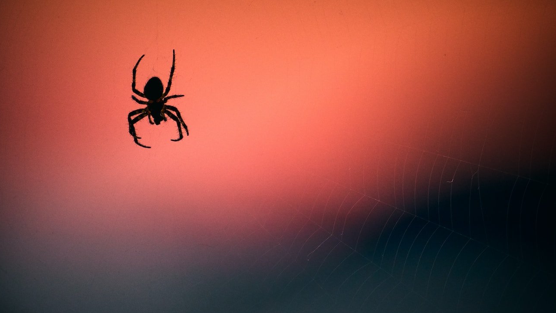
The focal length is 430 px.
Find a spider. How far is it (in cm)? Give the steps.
Location: (154, 104)
Edges: (143, 54), (150, 147)
Size in pixels = √((150 − 143)² + (147 − 54)²) = 93 px
Physical size ≈ 2.6 cm
Distance from the camera = focal length × physical size / size in pixels = 430 × 2.6 / 93 = 12.0 cm
